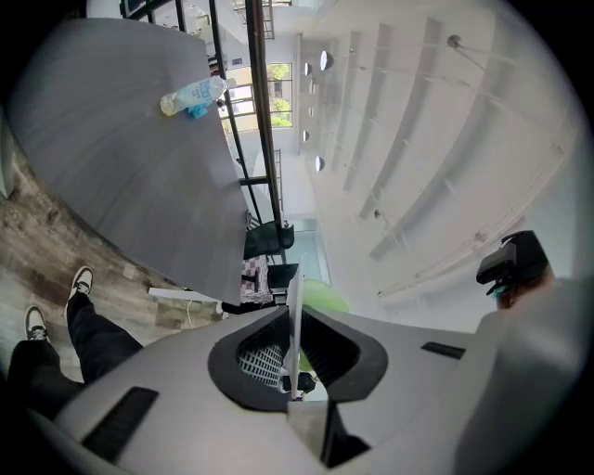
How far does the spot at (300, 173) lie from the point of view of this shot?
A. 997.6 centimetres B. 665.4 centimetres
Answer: B
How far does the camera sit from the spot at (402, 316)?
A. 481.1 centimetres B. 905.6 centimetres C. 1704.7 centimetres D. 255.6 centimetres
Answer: D
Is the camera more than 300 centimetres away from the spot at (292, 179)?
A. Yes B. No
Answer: A
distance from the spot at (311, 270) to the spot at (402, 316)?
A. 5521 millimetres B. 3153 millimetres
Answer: B
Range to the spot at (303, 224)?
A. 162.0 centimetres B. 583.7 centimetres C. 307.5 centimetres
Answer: B
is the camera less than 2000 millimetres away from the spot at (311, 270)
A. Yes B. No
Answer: B
